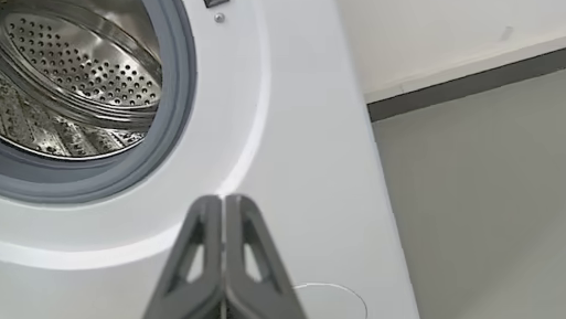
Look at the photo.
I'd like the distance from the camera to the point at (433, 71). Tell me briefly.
It's roughly 1.136 meters from the lens.
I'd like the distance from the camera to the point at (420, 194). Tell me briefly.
It's roughly 0.944 meters from the lens.
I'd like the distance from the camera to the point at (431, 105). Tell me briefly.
It's roughly 1.176 meters from the lens.
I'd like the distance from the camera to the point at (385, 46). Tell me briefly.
It's roughly 1.113 meters from the lens.
